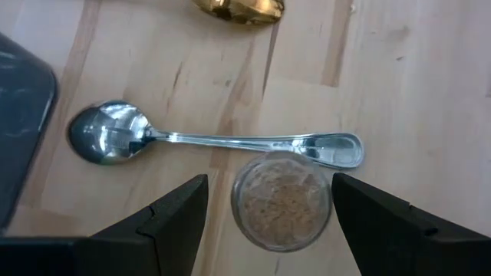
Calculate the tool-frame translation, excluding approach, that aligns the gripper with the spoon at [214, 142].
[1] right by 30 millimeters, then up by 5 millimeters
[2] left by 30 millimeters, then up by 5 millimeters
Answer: 2
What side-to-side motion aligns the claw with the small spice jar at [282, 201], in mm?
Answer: right by 3 millimeters
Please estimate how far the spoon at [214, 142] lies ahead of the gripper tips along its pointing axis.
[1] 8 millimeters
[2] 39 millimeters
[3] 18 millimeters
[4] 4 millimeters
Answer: 2
